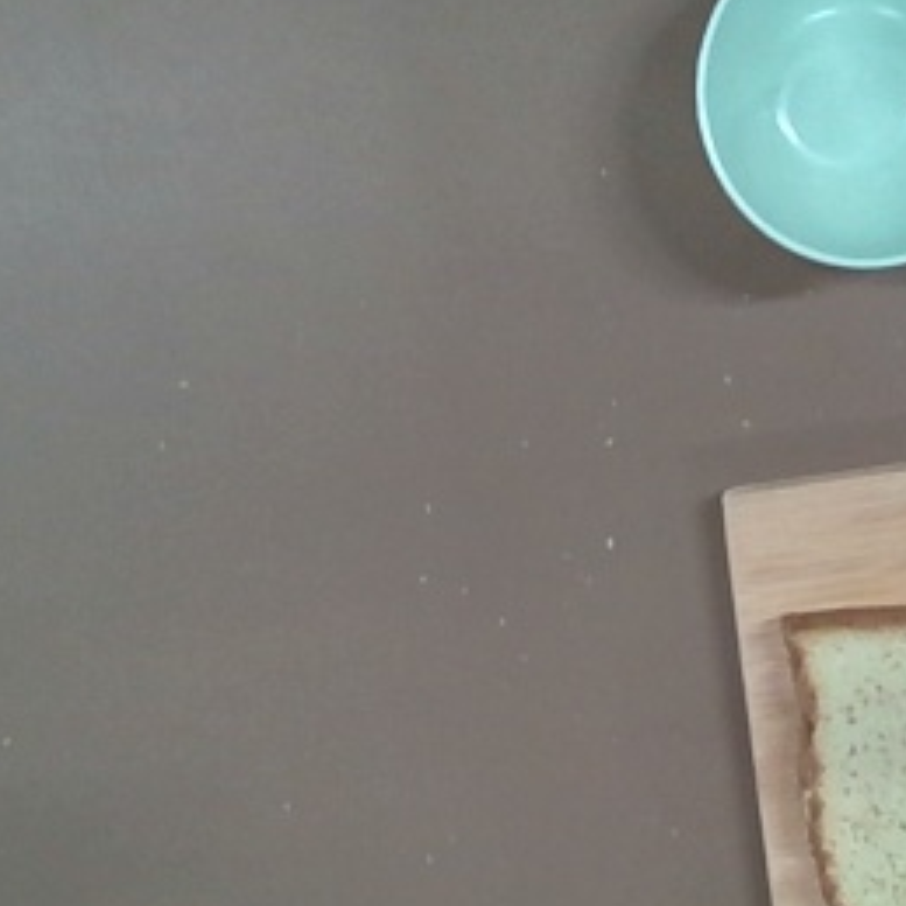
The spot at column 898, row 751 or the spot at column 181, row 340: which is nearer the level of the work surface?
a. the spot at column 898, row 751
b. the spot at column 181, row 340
b
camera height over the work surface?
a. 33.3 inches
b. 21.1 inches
b
